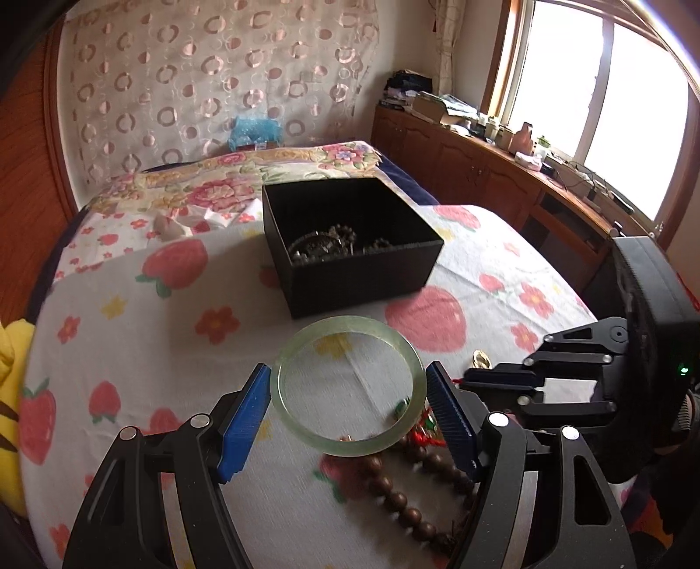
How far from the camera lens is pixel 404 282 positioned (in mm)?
226

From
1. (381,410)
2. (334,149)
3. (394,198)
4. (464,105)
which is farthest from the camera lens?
(464,105)

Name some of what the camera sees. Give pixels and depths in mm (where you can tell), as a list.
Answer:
- white cloth [131,332]: 169 mm
- pale green jade bangle [302,355]
- black box [362,272]: 194 mm
- wooden cabinet [481,171]: 1232 mm

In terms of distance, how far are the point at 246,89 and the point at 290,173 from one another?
106.4cm

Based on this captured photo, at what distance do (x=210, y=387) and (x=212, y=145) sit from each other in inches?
78.23

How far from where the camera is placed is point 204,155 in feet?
5.037

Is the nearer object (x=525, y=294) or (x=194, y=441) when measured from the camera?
(x=194, y=441)

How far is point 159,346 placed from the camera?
0.549 ft

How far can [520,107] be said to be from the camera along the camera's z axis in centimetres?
124.3

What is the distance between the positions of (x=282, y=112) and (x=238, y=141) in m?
0.387

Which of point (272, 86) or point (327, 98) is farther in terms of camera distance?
point (327, 98)

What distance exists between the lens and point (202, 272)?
0.738 ft

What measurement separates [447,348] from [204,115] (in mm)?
2006

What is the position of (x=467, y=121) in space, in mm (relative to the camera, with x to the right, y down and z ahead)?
(769, -1156, 1358)

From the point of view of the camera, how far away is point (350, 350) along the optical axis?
0.194 meters

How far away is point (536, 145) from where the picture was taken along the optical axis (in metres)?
1.110

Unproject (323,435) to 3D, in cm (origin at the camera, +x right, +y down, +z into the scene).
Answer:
(-1.6, 8.4, 14.9)

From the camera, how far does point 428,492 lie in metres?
0.128
